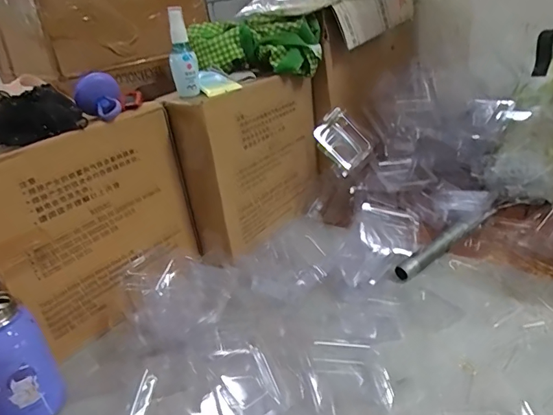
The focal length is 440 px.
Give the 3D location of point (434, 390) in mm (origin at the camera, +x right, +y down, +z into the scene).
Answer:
(162, 187, 450)

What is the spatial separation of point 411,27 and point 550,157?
1.341 ft

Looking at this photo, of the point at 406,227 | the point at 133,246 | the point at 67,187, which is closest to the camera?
the point at 67,187

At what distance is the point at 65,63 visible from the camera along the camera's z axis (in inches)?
30.63

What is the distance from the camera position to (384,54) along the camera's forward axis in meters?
0.936

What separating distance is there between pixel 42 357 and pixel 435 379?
41.8cm

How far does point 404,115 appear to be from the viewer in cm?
79.0

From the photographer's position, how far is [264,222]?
0.760m

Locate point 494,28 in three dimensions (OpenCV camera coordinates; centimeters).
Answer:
(45.3, -37.1, 91.8)

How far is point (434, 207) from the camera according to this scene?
73.5cm

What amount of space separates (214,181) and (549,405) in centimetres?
47.7

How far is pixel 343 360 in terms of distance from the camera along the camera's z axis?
0.491m

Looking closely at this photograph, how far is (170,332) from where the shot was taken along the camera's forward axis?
561 mm

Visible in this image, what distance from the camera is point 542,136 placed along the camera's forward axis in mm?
747

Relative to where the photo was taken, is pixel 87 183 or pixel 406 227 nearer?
pixel 87 183

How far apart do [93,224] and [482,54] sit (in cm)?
86.0

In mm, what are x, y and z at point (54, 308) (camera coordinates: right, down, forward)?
(-278, 127, 541)

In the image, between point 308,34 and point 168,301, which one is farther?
point 308,34

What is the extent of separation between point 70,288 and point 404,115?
61.0cm

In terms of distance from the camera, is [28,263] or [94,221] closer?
[28,263]

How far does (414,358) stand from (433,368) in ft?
0.075

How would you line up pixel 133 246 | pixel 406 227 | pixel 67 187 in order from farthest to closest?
pixel 406 227, pixel 133 246, pixel 67 187

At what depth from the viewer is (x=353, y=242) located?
25.25 inches
